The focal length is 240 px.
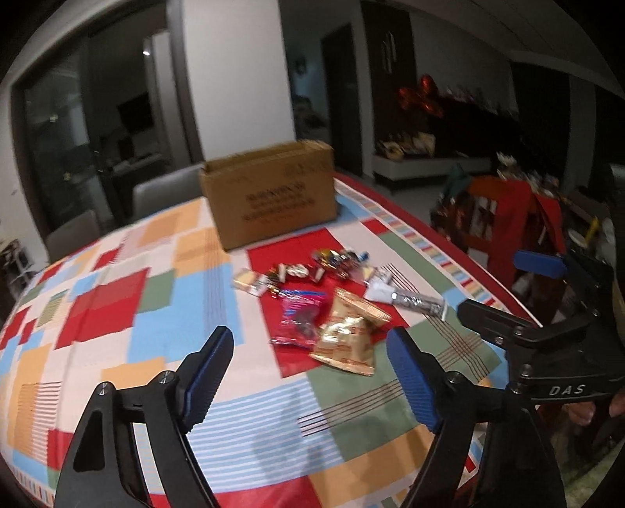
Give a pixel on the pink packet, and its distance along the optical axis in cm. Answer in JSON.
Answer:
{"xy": [298, 320], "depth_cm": 26.1}

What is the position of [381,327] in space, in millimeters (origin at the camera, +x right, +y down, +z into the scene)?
(84, 72, 266)

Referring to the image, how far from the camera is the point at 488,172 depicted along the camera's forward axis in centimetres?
263.0

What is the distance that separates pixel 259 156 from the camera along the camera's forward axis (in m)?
0.475

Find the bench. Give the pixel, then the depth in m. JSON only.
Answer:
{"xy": [164, 351], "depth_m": 0.258}

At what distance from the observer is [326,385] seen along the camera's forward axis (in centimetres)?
21.7

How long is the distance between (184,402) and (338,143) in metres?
3.679

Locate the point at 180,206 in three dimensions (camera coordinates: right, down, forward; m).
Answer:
(-0.425, -0.196, 0.690)

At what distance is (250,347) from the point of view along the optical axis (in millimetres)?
261

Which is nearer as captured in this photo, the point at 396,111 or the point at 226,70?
the point at 226,70

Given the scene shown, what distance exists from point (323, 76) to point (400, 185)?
2114 millimetres

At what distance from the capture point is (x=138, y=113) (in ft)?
7.517

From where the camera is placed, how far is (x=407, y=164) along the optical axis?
2.157 m

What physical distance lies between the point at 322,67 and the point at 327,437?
13.062 ft

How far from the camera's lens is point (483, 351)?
8.31 inches

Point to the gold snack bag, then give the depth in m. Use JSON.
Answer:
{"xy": [347, 335], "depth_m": 0.224}

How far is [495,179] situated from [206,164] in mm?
714

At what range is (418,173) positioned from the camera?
2.261 meters

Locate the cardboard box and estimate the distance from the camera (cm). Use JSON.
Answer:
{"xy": [271, 195], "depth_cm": 39.5}

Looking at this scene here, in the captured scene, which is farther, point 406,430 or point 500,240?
point 500,240

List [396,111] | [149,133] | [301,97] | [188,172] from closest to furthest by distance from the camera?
[188,172] < [396,111] < [149,133] < [301,97]
